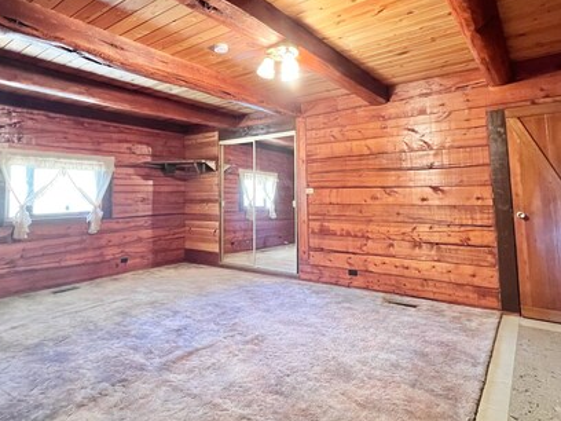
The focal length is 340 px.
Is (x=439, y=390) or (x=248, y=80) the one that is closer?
(x=439, y=390)

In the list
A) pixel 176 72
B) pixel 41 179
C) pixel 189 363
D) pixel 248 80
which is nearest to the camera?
pixel 189 363

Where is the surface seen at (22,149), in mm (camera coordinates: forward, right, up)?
(4090, -3266, 787)

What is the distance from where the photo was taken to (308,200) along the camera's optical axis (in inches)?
184

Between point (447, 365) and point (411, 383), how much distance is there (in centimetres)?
38

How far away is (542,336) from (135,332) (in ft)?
10.8

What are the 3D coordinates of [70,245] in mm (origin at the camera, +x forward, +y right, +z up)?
(4658, -2901, -454)

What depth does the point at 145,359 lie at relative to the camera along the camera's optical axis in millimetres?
2481

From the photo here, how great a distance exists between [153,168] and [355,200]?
11.1ft

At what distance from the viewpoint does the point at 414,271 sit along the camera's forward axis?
3953mm

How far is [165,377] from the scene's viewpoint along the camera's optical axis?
2.25 m

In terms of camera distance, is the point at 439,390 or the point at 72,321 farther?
the point at 72,321

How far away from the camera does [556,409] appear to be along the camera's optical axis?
6.62ft

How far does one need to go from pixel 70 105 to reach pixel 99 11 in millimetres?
2782

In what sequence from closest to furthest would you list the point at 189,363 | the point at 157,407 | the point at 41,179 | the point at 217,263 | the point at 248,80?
the point at 157,407 → the point at 189,363 → the point at 248,80 → the point at 41,179 → the point at 217,263

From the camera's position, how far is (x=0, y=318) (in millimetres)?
3326

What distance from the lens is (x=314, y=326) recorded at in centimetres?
312

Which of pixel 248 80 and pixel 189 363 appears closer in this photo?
pixel 189 363

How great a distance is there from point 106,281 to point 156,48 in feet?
11.2

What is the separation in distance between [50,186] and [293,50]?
12.5 ft

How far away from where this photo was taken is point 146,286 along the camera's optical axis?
4.46 m

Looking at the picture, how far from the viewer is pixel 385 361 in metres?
2.49

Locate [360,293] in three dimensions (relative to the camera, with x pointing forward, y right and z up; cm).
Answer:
(413, 90, -91)
